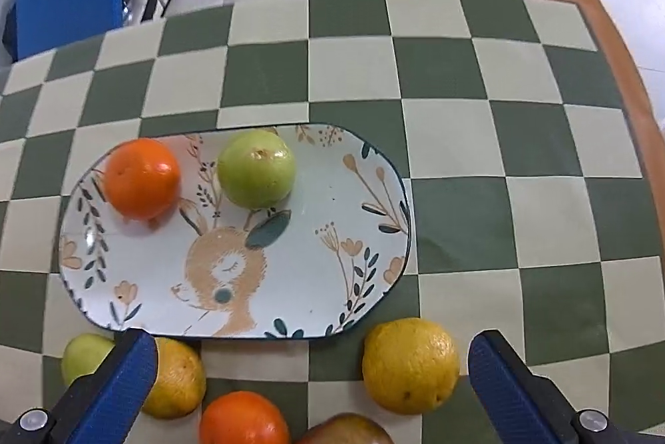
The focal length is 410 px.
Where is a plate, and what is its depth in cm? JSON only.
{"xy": [216, 267], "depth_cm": 29.5}
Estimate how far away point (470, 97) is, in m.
0.33
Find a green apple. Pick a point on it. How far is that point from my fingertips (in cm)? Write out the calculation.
Where the fingertips would meet: at (314, 332), depth ≈ 12.9 cm
Green apple: at (256, 165), depth ≈ 25.6 cm
Forward = object depth − fingertip depth = 25.6 − 12.9 = 12.7 cm
Right of the fingertips ≈ -3.5 cm
Down from the fingertips ≈ -7.0 cm
Straight-line distance = √(forward² + right² + down²) = √(12.7² + (-3.5)² + (-7.0)²) = 14.9 cm
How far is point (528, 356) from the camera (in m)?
0.26
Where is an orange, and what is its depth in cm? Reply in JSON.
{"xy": [245, 442], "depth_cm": 21.3}
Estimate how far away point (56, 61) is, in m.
0.40
